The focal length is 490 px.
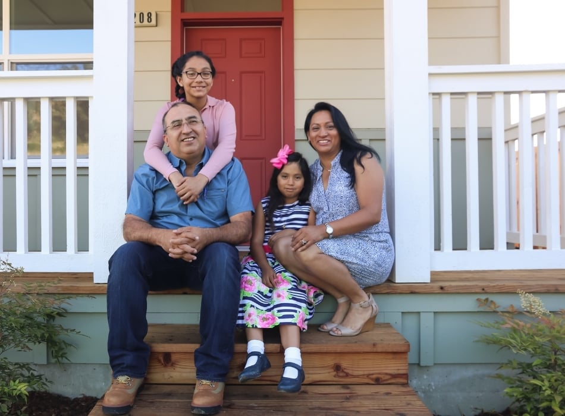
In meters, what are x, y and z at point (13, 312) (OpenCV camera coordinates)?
(-1.24, 0.48, 2.25)

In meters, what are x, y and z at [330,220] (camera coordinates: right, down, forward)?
(0.25, 0.06, 2.55)

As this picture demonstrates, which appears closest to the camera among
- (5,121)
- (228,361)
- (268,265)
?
(228,361)

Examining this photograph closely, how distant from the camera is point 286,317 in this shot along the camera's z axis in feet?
7.14

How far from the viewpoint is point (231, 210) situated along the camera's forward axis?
2406 millimetres

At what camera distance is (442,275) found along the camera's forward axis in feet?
9.26

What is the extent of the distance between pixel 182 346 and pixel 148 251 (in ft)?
1.50

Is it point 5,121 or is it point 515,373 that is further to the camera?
point 5,121

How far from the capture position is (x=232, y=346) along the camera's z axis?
2.04 m

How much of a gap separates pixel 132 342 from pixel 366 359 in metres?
1.02

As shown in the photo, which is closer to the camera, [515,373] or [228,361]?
[228,361]

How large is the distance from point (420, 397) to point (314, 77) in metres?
2.89

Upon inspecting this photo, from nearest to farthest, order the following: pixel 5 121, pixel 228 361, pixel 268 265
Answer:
pixel 228 361
pixel 268 265
pixel 5 121

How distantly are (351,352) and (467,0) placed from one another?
366 centimetres

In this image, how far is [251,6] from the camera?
4.50 metres

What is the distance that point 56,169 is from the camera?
4473 millimetres

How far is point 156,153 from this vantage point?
97.0 inches

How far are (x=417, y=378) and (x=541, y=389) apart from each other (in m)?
0.65

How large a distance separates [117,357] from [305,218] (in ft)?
3.72

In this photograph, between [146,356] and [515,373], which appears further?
[515,373]

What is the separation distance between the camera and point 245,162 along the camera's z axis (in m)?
4.66

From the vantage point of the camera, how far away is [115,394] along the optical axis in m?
1.92

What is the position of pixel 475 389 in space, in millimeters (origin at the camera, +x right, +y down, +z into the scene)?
(1027, 967, 2609)
